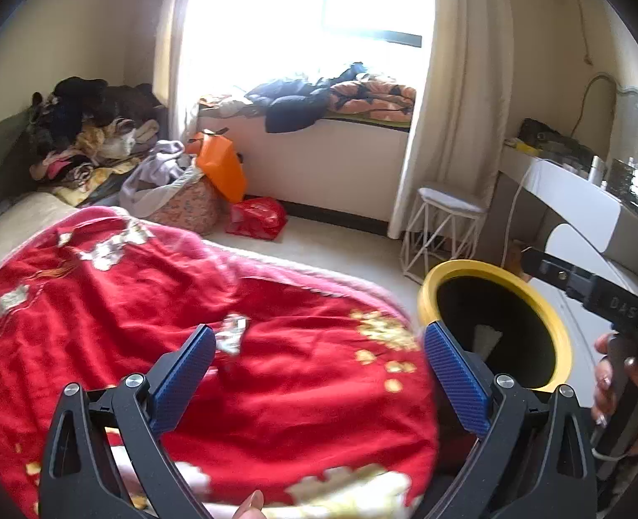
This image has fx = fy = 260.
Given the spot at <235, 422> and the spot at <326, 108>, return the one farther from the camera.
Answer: That's the spot at <326, 108>.
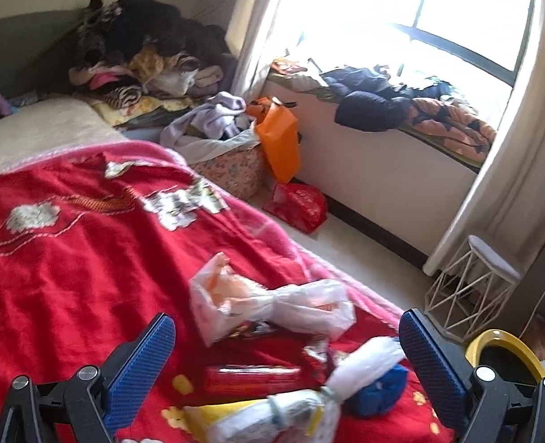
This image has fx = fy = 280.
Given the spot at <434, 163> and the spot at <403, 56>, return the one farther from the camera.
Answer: That's the spot at <403, 56>.
